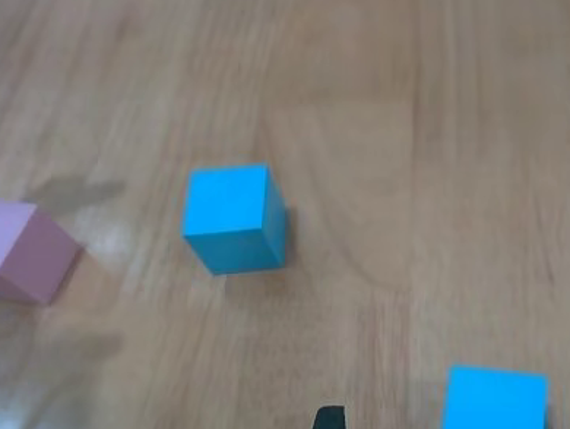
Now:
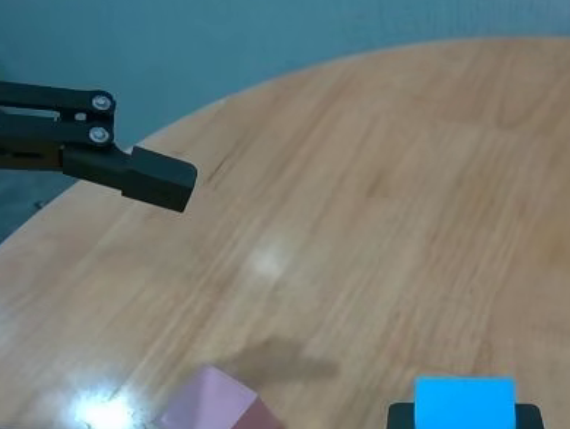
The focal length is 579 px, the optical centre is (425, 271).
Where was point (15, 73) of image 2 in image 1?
out of view
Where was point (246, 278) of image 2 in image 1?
[7, 140]
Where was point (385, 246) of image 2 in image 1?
[146, 74]
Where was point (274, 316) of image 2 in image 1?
[48, 162]
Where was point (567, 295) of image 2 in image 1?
[327, 66]
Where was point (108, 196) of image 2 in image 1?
out of view
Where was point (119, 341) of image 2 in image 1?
out of view
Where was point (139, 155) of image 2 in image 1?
out of view
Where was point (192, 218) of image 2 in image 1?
out of view
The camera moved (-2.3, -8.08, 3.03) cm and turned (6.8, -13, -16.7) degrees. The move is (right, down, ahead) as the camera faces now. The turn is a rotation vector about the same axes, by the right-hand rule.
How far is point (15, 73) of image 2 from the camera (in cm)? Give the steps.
In image 1: out of view, so can't triangulate
Estimated depth ≈ 101.7 cm
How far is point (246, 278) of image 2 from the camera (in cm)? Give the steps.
In image 1: (7, 140)
Lens distortion: too large to triangulate
Estimated depth ≈ 30.1 cm
